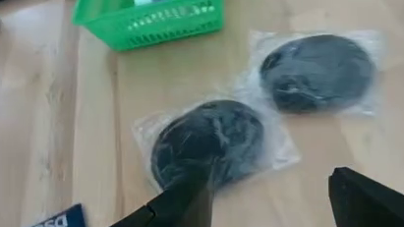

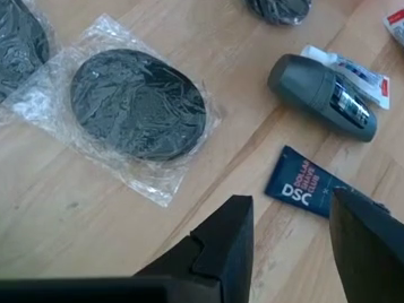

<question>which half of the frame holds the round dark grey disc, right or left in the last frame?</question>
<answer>left</answer>
